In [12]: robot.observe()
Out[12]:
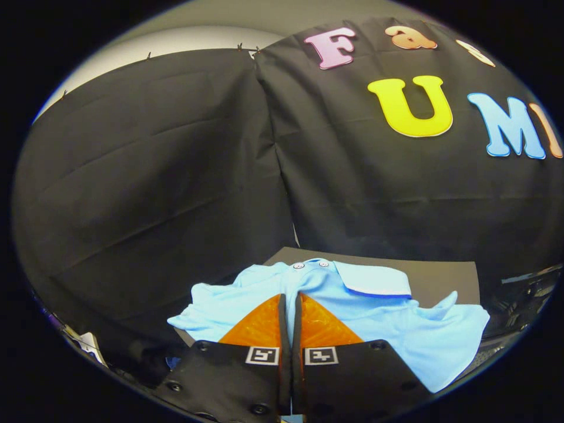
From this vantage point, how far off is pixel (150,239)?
The depth is 53.8 centimeters.
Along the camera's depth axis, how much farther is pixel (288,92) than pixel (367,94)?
It's 13.5 centimeters deeper.
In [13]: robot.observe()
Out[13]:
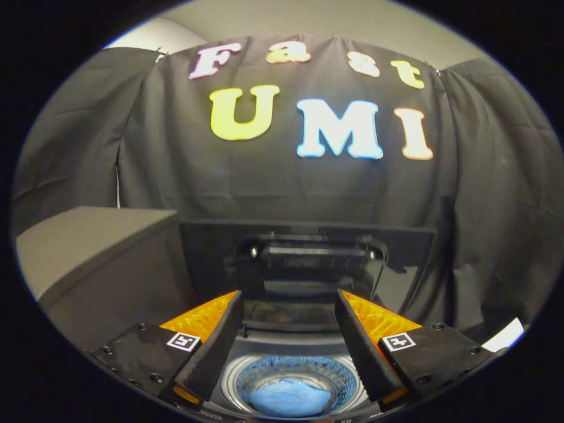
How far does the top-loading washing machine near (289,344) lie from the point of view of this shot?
It's 24.5 centimeters away.
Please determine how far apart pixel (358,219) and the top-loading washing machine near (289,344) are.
approx 63.4 centimeters
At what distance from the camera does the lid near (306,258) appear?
Somewhere near 23.2 centimeters.
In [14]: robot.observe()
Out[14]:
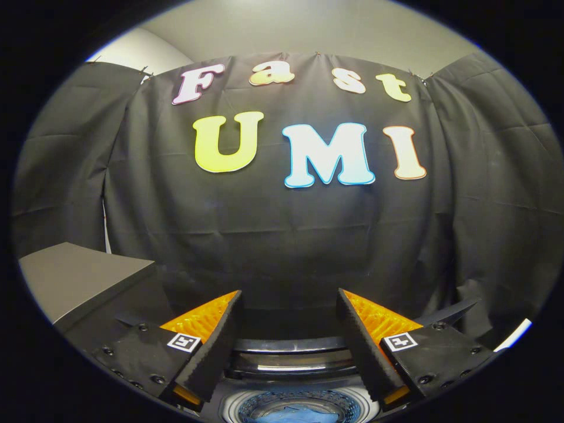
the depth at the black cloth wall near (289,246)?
Its depth is about 72.6 centimeters.
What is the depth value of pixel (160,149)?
That's 70.3 centimeters.
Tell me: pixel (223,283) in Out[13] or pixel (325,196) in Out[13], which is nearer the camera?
Pixel (223,283) in Out[13] is closer to the camera.
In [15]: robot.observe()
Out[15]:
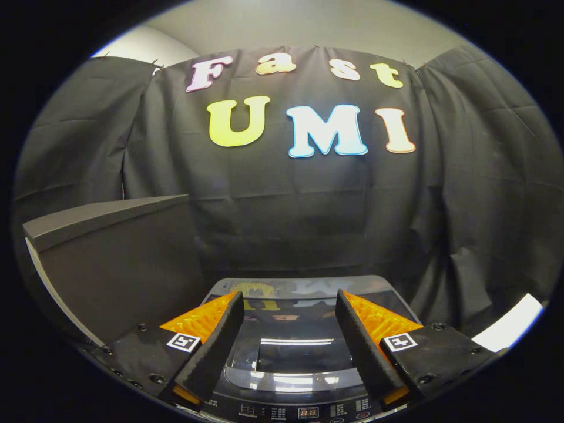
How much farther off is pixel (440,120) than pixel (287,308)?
Something like 35.4 centimeters.
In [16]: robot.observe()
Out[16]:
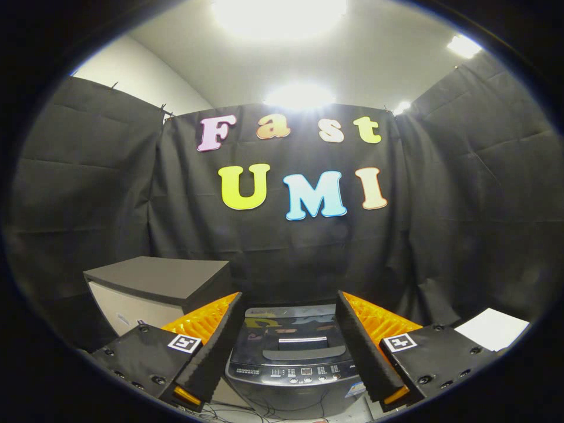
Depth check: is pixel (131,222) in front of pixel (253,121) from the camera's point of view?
Yes
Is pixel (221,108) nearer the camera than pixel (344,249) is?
No
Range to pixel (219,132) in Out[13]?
It's about 74.6 centimeters away.
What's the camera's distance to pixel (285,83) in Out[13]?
Roughly 69.3 centimeters from the viewpoint.
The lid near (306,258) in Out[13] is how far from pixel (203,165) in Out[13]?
Just about 71.4 centimeters.
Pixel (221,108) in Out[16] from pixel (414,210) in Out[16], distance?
The distance is about 156.8 centimeters.
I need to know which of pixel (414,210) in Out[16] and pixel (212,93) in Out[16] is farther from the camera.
Pixel (212,93) in Out[16] is more distant.
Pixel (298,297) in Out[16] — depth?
I'd say 104.4 centimeters.
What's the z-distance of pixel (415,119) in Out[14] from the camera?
Around 69.6 centimeters.
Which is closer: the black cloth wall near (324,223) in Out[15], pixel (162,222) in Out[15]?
Pixel (162,222) in Out[15] is the nearer one.
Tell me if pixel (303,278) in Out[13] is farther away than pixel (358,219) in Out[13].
No
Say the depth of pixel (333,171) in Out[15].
Maybe 81.0 centimeters.
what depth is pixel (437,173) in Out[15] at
Pixel (437,173) in Out[15] sits about 72.4 centimeters away.
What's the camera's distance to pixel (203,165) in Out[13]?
I'd say 76.5 centimeters.
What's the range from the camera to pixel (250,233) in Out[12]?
That's 74.3 centimeters.
